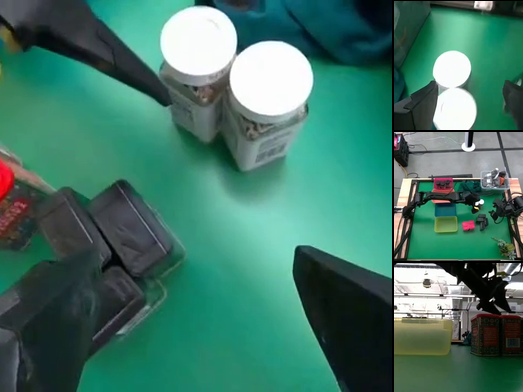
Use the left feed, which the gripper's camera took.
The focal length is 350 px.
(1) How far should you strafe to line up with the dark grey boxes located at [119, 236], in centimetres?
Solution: left 3.9cm
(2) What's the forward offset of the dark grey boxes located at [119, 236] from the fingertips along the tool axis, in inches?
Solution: 3.9in
